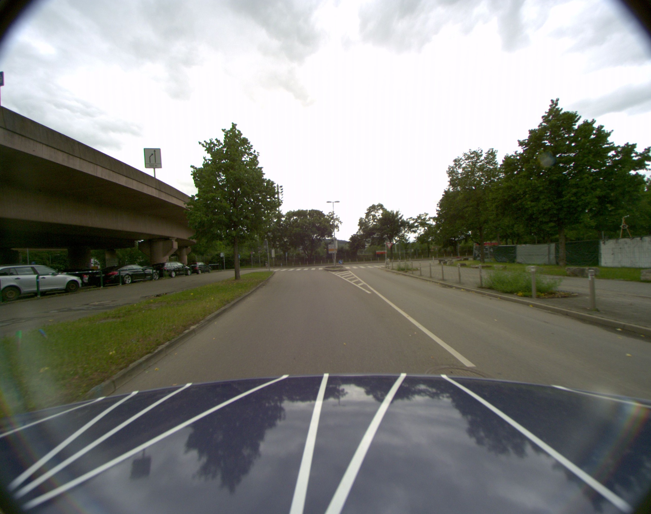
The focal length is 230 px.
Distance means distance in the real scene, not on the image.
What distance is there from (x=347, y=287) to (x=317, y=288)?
1.58 meters

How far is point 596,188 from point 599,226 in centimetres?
3342

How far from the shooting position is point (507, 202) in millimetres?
14781

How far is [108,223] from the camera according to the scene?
1823 centimetres

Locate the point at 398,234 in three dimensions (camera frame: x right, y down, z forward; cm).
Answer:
(1697, -593, 5371)

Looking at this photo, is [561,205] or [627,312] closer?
[627,312]

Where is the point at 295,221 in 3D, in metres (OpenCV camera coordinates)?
(-6.79, -8.19, 49.66)

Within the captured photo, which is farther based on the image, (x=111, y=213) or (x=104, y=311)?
(x=111, y=213)

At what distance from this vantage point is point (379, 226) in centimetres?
5067

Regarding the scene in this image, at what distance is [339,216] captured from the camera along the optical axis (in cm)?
5750

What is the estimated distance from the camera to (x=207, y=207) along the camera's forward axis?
39.4 ft

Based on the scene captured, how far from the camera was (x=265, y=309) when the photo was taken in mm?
7724

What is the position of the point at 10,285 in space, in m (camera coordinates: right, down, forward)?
(-12.82, 1.05, 9.28)

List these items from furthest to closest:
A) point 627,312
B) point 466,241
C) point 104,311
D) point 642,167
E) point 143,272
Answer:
1. point 466,241
2. point 143,272
3. point 642,167
4. point 104,311
5. point 627,312

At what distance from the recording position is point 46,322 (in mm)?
6379

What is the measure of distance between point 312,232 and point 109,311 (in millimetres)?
41181

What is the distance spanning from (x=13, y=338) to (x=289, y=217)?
48.2m

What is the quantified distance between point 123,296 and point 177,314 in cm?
734

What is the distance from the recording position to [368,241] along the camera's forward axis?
2146 inches

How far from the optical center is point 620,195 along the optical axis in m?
11.1

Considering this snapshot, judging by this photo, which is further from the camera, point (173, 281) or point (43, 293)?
point (173, 281)

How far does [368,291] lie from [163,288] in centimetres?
1145

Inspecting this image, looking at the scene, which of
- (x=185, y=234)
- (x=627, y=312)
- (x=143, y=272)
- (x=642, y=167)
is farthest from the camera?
(x=185, y=234)
